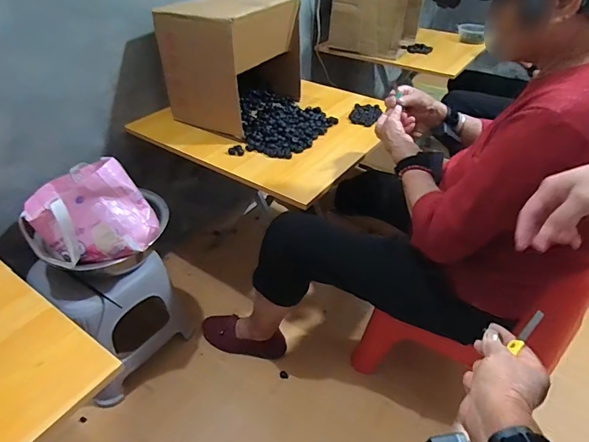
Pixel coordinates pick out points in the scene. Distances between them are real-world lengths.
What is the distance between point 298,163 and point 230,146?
0.183 meters

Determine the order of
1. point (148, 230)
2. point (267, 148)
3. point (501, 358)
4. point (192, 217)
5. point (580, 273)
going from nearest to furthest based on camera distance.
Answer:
point (501, 358)
point (580, 273)
point (148, 230)
point (267, 148)
point (192, 217)

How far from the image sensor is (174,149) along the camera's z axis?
1.023 m

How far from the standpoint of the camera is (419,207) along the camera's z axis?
732 millimetres

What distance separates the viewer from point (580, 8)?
560mm

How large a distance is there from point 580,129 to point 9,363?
2.681 feet

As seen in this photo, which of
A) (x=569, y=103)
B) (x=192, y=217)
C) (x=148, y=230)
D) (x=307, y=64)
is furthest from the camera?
(x=307, y=64)

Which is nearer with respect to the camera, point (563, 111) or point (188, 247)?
point (563, 111)

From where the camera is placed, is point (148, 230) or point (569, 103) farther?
point (148, 230)

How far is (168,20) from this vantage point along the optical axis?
3.240ft

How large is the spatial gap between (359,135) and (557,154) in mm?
573

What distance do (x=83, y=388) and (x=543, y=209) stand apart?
0.592 metres

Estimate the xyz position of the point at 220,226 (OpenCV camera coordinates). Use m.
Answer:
(-0.262, 0.020, 1.443)

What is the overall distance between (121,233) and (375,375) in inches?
27.82

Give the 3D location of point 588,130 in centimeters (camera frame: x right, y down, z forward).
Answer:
(38.1, -11.7, 53.6)

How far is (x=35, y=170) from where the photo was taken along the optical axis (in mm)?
967

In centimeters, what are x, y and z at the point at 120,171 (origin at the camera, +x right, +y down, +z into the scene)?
(-37.0, -10.5, 85.8)

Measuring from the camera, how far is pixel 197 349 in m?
1.148

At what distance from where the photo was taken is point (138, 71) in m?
1.083

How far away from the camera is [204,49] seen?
0.966 m

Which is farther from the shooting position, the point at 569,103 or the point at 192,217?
the point at 192,217

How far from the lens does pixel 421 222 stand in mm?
723

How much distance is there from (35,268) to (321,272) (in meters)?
0.679
